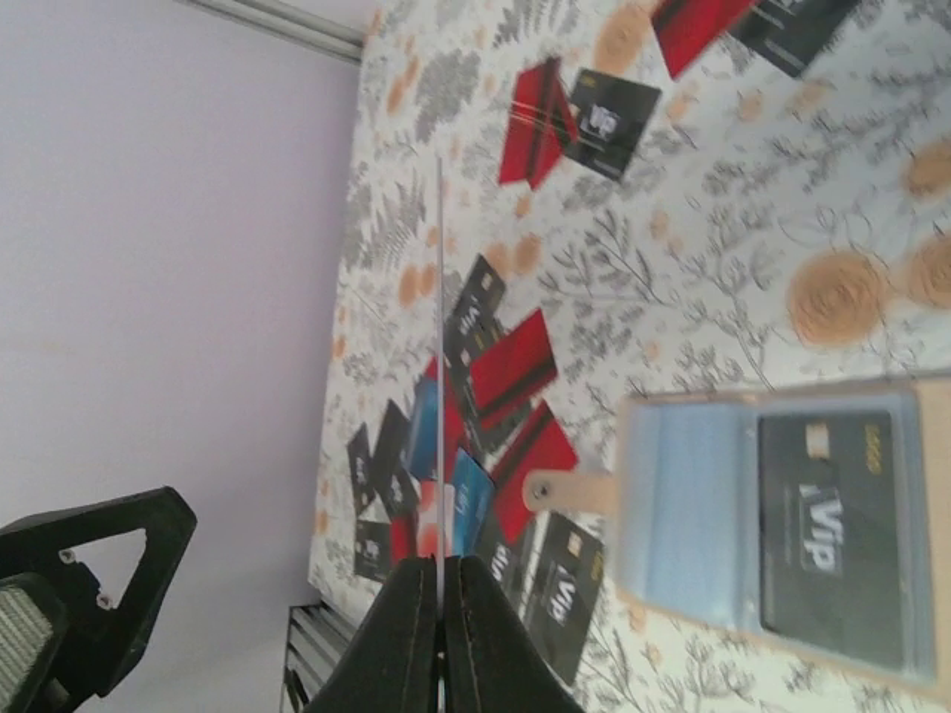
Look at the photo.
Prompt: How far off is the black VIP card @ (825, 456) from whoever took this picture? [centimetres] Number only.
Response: 24.7

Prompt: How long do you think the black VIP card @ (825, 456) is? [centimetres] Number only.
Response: 8.8

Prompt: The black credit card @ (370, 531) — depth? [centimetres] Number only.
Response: 61.2

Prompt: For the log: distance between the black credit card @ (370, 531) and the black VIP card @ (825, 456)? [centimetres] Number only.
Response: 44.1

